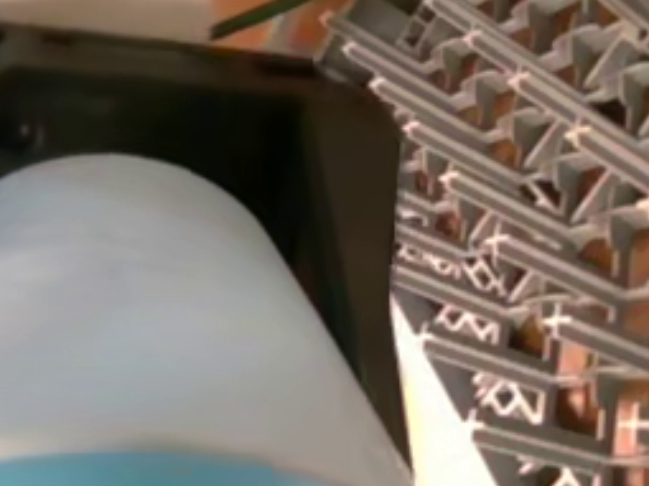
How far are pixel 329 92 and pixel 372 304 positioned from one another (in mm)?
47

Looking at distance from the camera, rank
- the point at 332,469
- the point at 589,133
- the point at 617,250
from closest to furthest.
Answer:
the point at 332,469, the point at 617,250, the point at 589,133

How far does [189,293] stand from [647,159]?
331 mm

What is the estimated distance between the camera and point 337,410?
0.271ft

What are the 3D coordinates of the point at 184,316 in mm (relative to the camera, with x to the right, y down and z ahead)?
(-14, 8, 86)

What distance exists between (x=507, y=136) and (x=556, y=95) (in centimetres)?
4.9

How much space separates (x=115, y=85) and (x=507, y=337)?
1.036 feet

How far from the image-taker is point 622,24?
41.9 cm

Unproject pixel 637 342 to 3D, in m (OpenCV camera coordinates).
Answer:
(0.121, 0.038, 0.305)

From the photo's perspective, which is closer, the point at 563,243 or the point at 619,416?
the point at 619,416

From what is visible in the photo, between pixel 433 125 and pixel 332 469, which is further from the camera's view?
pixel 433 125

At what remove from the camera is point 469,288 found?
17.43 inches

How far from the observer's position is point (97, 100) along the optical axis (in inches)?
5.79

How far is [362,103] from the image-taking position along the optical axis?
0.153m

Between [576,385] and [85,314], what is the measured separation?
1.065 ft

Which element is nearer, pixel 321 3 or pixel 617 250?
pixel 617 250

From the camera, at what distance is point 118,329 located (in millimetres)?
81

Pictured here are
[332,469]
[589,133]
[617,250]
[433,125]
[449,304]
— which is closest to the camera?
[332,469]

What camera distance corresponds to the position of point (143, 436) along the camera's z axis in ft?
0.217

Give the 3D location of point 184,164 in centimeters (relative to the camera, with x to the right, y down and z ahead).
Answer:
(-2.5, -1.4, 15.5)

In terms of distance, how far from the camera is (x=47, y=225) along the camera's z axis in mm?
106

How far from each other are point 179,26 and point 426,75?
41.3 cm

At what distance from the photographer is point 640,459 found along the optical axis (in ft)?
1.075
